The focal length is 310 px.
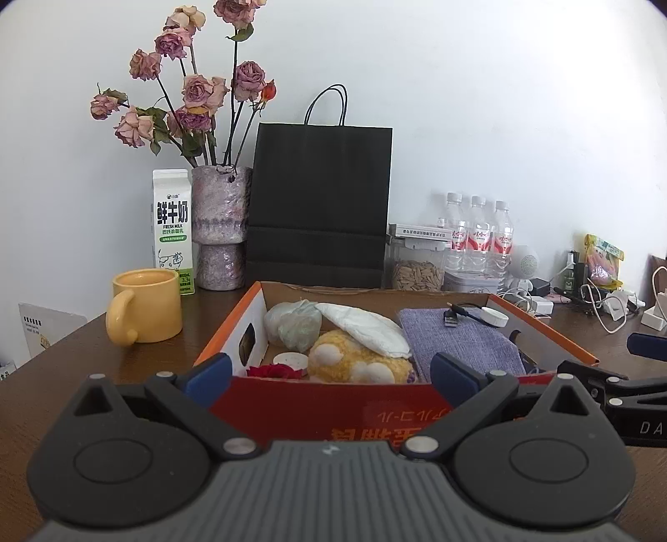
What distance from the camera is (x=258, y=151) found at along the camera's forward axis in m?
0.526

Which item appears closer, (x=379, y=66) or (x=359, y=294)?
(x=359, y=294)

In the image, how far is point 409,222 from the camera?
2.168 feet

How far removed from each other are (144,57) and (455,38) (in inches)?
27.50

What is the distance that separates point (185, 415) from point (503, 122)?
816 mm

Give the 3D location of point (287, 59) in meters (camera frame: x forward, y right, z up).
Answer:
(0.573, -0.099, 0.495)

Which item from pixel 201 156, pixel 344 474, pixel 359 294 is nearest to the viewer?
pixel 344 474

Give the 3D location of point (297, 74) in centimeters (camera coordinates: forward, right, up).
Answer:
(58.3, -7.5, 45.4)

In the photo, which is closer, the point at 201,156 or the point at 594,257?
the point at 201,156

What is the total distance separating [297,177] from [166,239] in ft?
0.849

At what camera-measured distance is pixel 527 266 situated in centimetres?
61.8

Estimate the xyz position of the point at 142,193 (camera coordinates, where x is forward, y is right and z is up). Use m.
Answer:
(0.637, -0.459, 0.205)

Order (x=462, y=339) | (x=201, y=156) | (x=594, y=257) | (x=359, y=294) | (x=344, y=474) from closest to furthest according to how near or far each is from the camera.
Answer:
(x=344, y=474), (x=462, y=339), (x=359, y=294), (x=201, y=156), (x=594, y=257)

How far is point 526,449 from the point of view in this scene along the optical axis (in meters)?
0.049

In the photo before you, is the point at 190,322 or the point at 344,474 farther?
the point at 190,322

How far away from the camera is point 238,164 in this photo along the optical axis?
1.996 feet

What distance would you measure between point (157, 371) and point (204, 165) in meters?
0.382

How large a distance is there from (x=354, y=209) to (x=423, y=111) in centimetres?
30.5

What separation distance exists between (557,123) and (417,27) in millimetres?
448

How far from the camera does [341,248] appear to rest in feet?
1.832

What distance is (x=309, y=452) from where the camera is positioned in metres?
0.057

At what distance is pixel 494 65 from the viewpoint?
1.866 feet

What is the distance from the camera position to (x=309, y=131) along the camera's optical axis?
0.526 m
